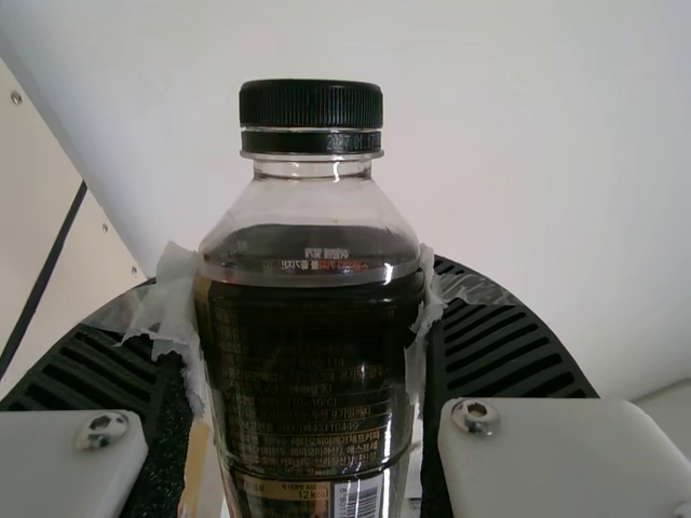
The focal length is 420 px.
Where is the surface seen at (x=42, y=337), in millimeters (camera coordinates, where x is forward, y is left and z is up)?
(576, 419, -117)

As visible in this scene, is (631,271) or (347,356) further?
(631,271)

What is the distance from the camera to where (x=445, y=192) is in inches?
27.07

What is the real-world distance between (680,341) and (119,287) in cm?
133.8

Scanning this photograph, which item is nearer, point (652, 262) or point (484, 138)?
point (484, 138)

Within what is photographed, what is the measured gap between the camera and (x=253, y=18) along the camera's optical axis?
48.2cm

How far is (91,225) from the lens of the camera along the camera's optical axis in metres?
0.68

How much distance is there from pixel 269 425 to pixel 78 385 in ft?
0.13

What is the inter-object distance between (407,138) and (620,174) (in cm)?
36.2

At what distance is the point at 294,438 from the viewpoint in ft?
0.32

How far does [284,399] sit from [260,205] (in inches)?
1.82

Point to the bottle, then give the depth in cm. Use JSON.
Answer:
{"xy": [311, 356], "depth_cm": 9.2}

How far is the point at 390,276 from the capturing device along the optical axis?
0.10m

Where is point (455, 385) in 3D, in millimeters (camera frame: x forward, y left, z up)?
(81, -21, -26)

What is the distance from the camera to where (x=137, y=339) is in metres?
0.09

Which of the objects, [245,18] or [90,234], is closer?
[245,18]

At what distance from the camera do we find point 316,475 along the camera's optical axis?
0.10 meters

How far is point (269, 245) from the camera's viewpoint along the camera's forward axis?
0.10 metres
